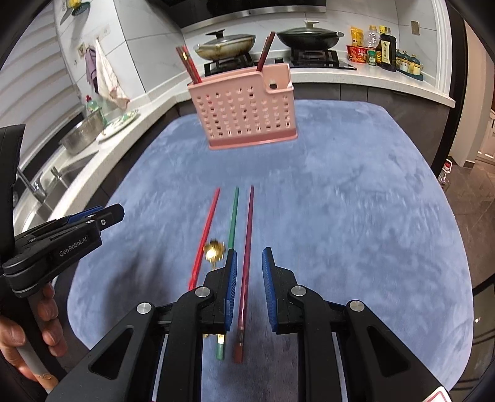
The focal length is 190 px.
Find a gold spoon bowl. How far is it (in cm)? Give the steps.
Location: (214, 250)
Endpoints: (206, 260), (221, 242)
Size in the image = sqrt((221 - 206)**2 + (260 - 242)**2) = 23 px
True size ~ 2.9 cm
Distance = focal length * true size / size in the image = 190 * 2.9 / 23 = 24.0 cm
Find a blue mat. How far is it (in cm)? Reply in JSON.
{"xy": [355, 216], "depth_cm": 22.5}
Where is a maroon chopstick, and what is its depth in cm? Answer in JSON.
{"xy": [247, 247], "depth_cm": 23.3}
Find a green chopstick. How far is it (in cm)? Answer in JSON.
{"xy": [233, 216], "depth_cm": 26.6}
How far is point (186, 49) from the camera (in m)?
0.276
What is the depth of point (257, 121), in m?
0.331
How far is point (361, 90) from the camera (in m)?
0.547
